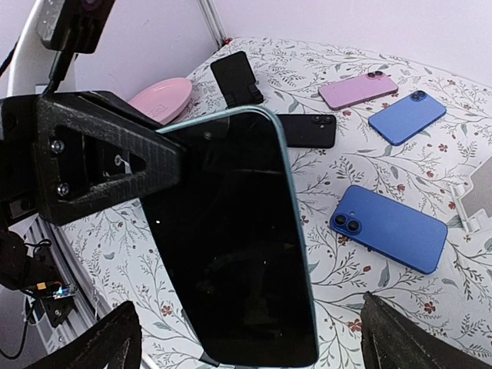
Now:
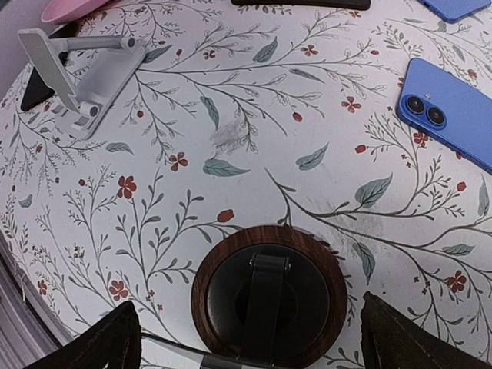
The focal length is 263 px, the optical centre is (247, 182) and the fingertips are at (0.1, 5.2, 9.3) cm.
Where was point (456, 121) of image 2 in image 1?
[370, 226]
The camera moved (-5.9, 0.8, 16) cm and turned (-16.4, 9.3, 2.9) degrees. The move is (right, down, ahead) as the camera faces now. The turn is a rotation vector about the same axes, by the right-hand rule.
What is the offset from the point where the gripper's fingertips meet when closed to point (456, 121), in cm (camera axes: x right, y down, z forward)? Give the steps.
Match in image 1: (370, 226)
Lens distortion: too large to triangulate
Depth ≈ 15.1 cm
Right of the camera ≈ 15.8 cm
Down from the camera ≈ -4.7 cm
Offset = (right, down, depth) - fingertips = (15.8, -4.7, 15.1) - (0.1, 5.2, 9.3) = (15.7, -9.9, 5.8) cm
Between the fingers? no
